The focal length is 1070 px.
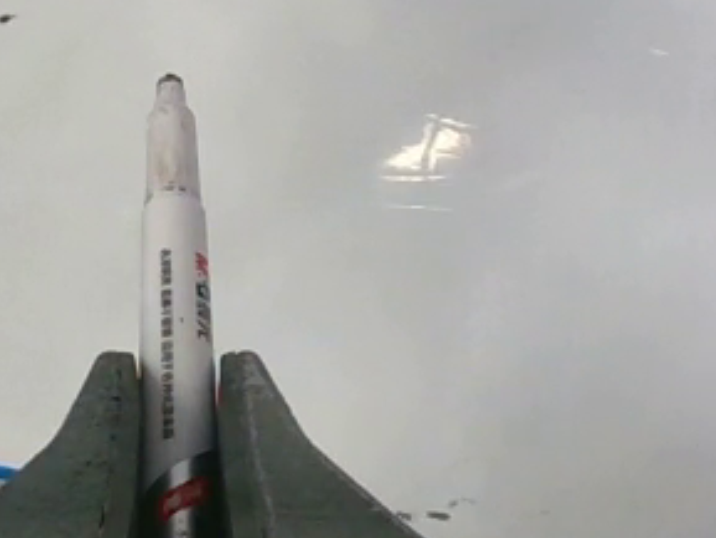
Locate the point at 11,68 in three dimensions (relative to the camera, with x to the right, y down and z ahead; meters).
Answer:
(-0.089, -0.052, 0.264)

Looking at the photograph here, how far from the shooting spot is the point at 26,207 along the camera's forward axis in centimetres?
28.4

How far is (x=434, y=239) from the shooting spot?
261 millimetres

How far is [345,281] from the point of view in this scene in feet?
0.888

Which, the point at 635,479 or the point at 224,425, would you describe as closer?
the point at 224,425

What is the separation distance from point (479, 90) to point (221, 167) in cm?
6.5

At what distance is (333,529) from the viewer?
8.7cm

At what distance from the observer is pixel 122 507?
0.089 meters

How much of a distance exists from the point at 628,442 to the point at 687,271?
0.157ft

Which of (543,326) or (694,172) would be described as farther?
(543,326)

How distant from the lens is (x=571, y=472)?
0.281 meters

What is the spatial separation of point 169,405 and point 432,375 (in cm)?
16.3

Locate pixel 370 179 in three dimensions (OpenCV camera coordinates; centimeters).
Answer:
(0.2, -2.1, 25.8)

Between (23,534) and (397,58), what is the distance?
0.180m

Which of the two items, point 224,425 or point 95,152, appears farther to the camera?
point 95,152

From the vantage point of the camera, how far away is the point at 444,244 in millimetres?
261

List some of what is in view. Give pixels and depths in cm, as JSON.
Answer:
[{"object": "blank whiteboard", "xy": [640, 224], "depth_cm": 25.0}, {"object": "marker", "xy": [169, 211], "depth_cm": 15.0}]

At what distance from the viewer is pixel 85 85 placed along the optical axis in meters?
0.263
